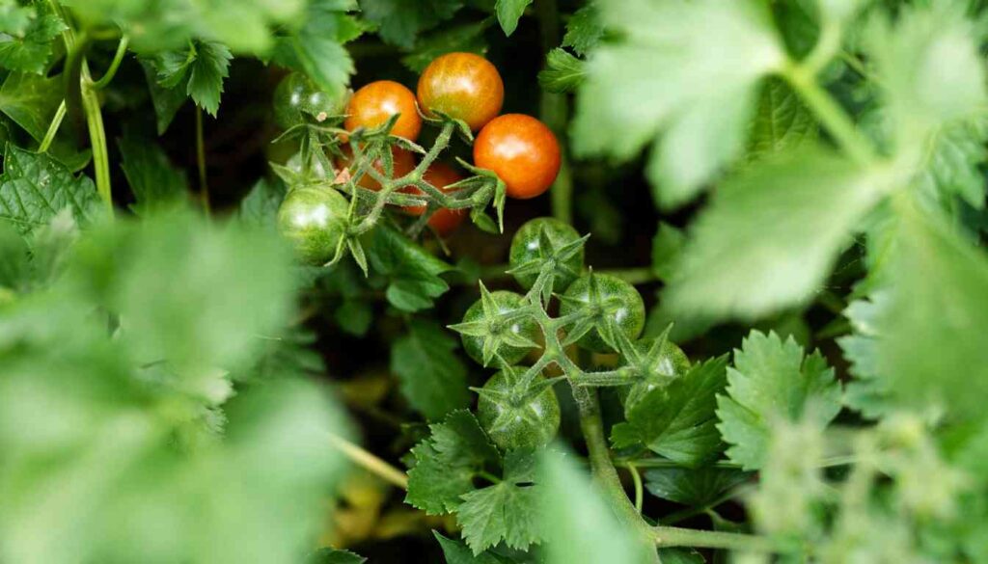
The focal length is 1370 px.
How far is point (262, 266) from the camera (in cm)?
29.9
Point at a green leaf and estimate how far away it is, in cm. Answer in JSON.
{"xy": [771, 235], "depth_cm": 30.3}
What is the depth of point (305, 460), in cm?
29.8
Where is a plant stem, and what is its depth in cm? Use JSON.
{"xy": [202, 161], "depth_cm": 48.2}
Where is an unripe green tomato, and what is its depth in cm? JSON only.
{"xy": [518, 416], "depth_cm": 39.2}
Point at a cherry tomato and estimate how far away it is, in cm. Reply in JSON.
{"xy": [519, 154], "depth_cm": 40.8}
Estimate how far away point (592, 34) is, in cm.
40.5
